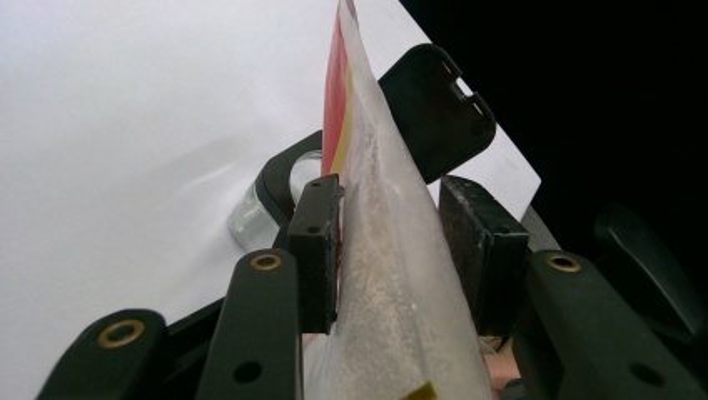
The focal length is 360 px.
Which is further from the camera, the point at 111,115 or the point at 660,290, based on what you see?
the point at 660,290

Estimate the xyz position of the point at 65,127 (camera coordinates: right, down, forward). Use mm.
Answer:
(-188, -47, 234)

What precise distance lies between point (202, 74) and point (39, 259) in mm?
179

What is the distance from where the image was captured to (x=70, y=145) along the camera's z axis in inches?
9.13

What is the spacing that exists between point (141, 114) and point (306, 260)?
0.812ft

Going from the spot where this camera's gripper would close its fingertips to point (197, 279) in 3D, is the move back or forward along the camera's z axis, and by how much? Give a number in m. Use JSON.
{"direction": "forward", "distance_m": 0.132}

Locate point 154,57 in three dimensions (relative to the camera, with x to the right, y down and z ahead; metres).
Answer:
(-0.158, -0.113, 0.285)

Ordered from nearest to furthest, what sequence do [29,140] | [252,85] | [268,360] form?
[268,360] → [29,140] → [252,85]

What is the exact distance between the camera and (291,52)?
1.196ft

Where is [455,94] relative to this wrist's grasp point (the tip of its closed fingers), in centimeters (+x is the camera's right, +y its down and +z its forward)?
(4.8, -6.2, 9.4)

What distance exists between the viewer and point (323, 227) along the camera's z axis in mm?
79

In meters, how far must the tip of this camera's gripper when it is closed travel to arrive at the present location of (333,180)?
0.018

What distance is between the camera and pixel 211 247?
255 mm

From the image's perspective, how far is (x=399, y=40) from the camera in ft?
1.550

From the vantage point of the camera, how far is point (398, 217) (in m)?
0.085

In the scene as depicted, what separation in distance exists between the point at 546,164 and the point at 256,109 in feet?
2.671

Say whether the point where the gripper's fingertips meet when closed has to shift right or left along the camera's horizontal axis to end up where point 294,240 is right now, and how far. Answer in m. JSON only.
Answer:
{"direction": "left", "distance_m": 0.022}

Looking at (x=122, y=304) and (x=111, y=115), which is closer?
(x=122, y=304)

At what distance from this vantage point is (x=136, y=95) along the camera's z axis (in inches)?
10.48

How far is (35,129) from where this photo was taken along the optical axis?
225 mm

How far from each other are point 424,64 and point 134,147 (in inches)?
8.01

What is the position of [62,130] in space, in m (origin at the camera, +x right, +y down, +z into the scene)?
(-0.189, -0.045, 0.232)

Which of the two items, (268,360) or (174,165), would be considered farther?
(174,165)

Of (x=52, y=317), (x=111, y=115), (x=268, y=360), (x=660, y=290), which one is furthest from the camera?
(x=660, y=290)

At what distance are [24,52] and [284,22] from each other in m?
0.218

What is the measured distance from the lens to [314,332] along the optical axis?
0.273 feet

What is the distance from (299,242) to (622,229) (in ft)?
1.436
